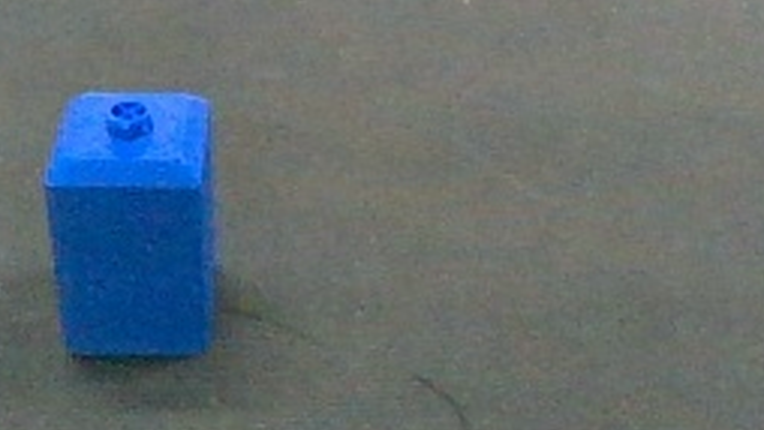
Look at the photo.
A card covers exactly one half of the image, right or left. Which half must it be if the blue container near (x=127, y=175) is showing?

right

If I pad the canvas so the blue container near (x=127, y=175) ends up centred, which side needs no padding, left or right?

right

